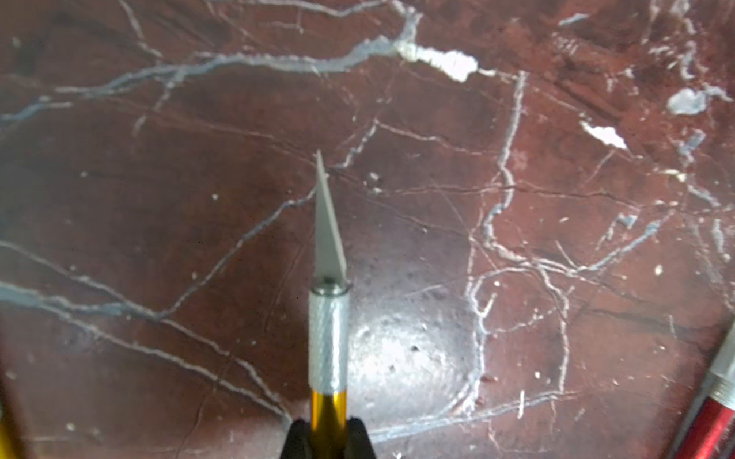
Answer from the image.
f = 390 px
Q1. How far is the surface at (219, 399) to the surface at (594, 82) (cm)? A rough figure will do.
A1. 13cm

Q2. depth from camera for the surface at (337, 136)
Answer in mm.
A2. 92mm

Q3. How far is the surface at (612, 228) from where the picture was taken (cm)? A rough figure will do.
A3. 12cm

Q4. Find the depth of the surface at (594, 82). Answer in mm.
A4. 110mm

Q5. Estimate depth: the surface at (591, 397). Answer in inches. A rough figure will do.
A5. 5in

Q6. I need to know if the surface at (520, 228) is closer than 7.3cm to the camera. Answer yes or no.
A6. no

